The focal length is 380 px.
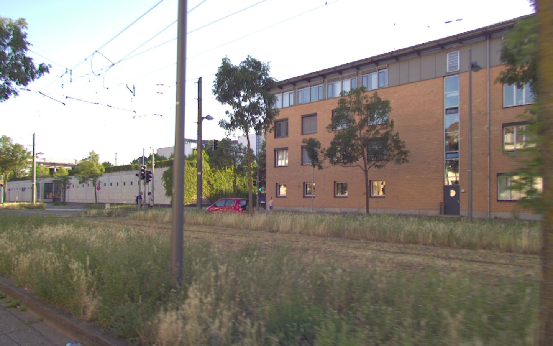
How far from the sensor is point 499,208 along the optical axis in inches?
1124

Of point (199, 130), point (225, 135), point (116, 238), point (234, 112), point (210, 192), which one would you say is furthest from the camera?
point (210, 192)

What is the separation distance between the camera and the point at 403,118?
3353cm

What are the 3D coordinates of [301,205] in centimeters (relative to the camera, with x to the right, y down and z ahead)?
(254, 330, 4016)

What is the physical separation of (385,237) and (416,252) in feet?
10.2

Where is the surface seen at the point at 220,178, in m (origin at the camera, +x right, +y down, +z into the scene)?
(-9.09, 0.87, 61.59)

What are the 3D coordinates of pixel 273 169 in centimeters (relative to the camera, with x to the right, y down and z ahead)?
(-32, -40, 4273)

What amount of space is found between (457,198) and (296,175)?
52.0ft

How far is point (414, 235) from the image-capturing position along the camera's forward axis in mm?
11618

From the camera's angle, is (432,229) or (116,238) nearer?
(116,238)

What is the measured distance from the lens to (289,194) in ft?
135

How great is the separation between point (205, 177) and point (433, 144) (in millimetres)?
36594

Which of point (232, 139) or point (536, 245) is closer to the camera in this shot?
point (536, 245)

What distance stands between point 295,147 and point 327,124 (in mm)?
10689

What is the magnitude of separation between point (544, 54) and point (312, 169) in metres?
36.9

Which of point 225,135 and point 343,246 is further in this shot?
point 225,135

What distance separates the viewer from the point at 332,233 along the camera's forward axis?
13.1 meters

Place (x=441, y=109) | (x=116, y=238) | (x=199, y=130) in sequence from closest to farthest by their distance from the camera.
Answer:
(x=116, y=238)
(x=199, y=130)
(x=441, y=109)

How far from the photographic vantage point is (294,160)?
40968 mm

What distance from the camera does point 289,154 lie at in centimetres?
4137

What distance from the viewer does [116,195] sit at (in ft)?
216

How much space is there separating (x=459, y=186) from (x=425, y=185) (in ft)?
8.48

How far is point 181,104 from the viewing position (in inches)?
165
